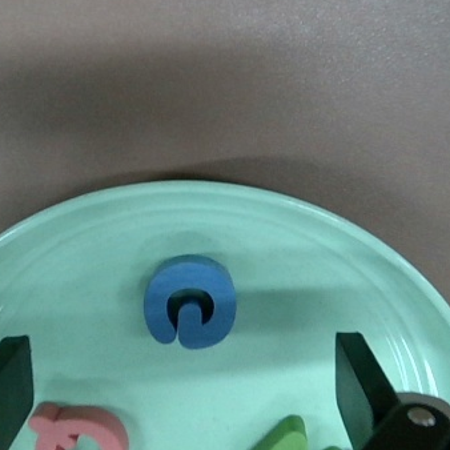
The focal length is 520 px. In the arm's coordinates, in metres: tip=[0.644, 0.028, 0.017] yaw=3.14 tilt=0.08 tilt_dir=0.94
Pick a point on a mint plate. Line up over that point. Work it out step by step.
Mint plate: pixel (55, 273)
Where the gripper would land: (185, 331)
Offset right in the picture ~ -0.044 m
Offset up in the picture ~ 0.018 m
Picture right, in the arm's axes = (cos(yaw), sin(yaw)) = (cos(3.14), sin(3.14)) = (-1.000, 0.002)
Picture up, in the arm's axes = (-sin(yaw), cos(yaw)) = (-0.002, -1.000)
Move = offset right * picture right + offset up * picture up = -0.044 * (-1.000, 0.002) + 0.018 * (-0.002, -1.000) = (0.044, -0.018) m
New position = tip + move = (0.644, 0.028) + (0.044, -0.018) = (0.688, 0.010) m
Length of the move = sqrt(0.044**2 + (-0.018)**2) = 0.048 m
Lined up before the move (within 0.02 m)? 0.048 >= 0.02, so no
